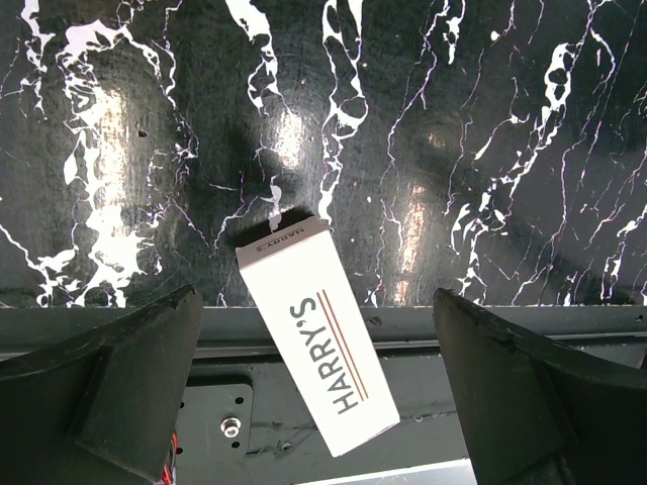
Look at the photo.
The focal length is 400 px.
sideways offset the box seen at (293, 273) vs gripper 0.017 m to the left
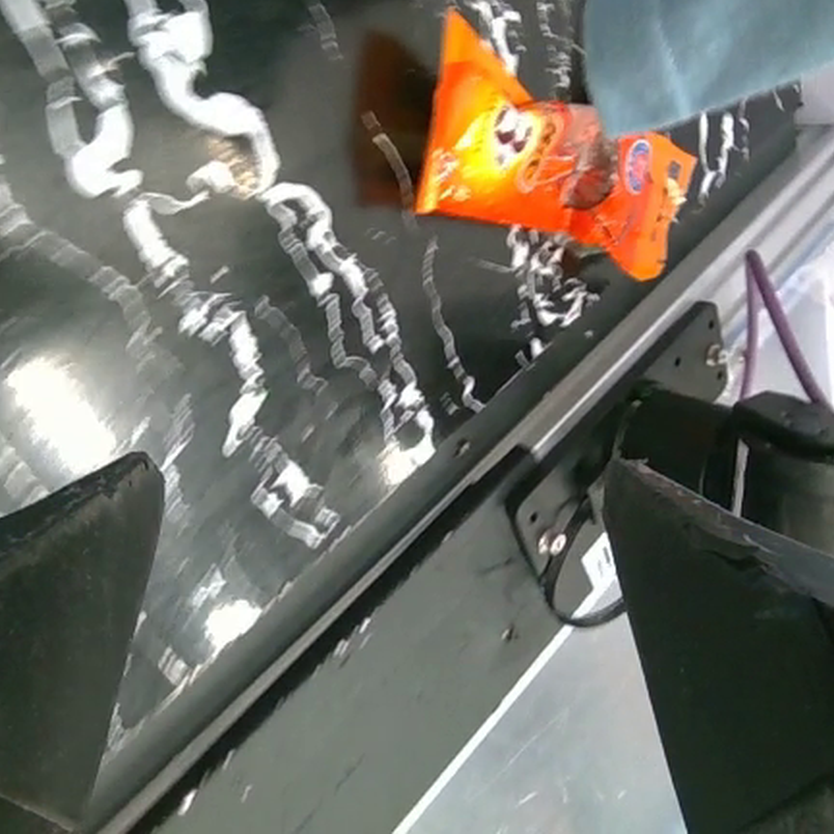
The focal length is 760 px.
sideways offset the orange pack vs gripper 0.047 m to the right
